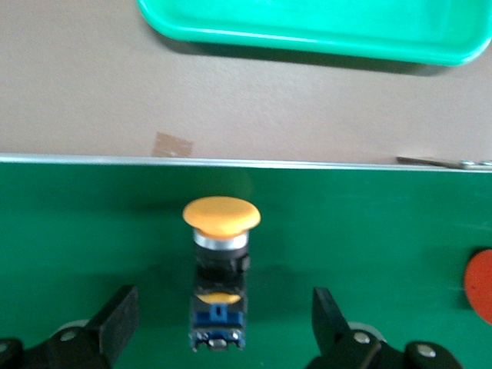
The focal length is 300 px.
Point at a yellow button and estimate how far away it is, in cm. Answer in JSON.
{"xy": [219, 217], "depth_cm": 15.1}
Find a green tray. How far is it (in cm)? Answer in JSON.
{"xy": [447, 32], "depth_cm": 23.2}
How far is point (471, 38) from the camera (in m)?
0.22
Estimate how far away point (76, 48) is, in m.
0.21
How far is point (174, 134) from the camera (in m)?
0.23
